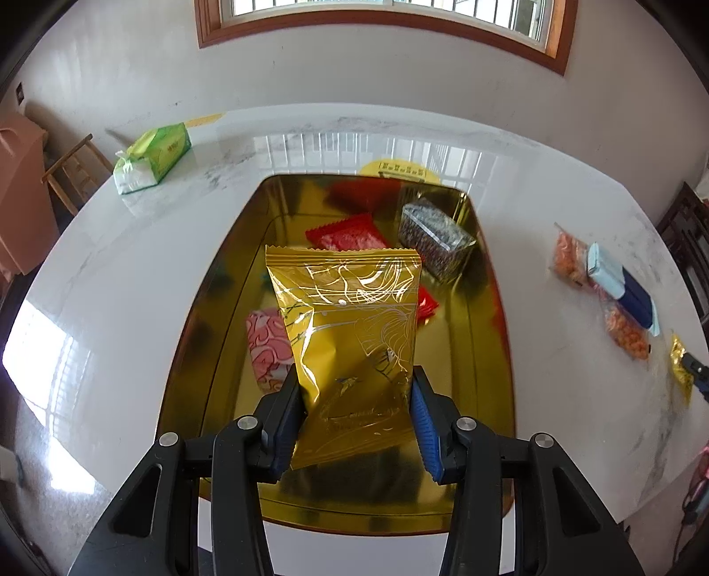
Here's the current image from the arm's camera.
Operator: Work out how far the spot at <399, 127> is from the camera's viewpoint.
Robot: Around 40.4 cm
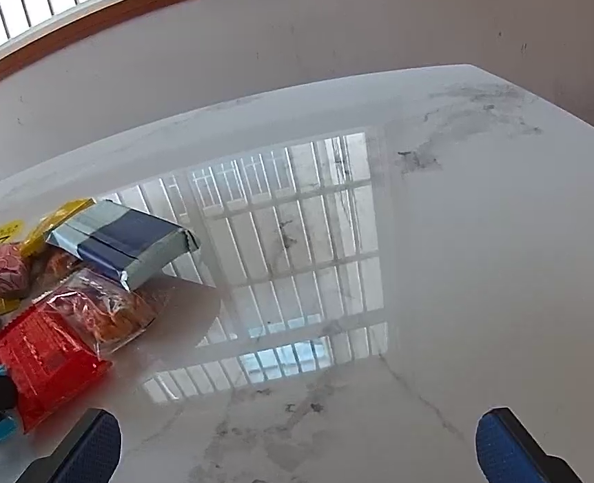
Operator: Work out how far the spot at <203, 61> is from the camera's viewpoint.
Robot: Around 115.4 cm
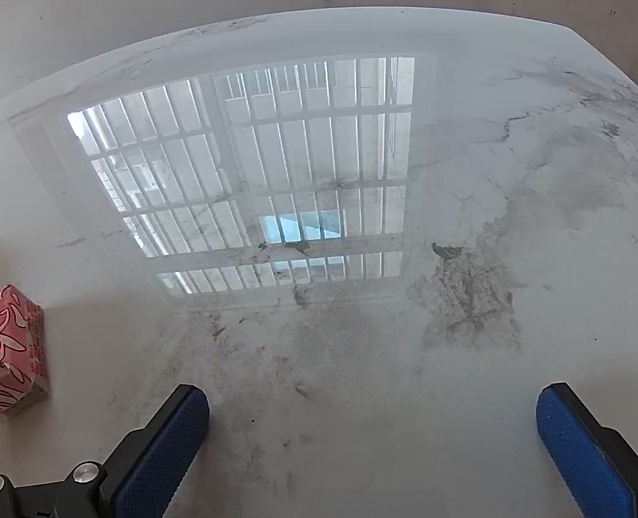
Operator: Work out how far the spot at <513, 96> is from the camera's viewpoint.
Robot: Around 22.0 cm
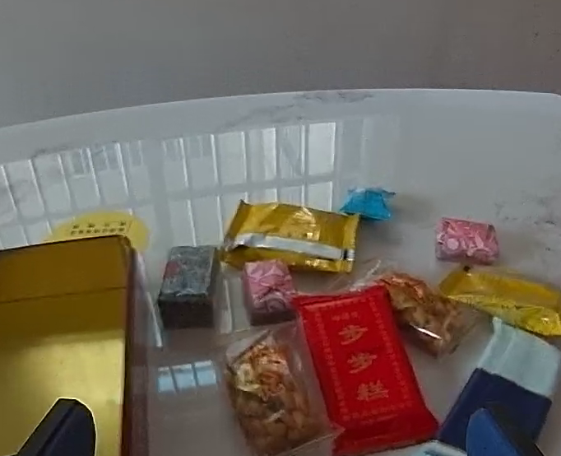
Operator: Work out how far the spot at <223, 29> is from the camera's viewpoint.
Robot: Around 116.8 cm
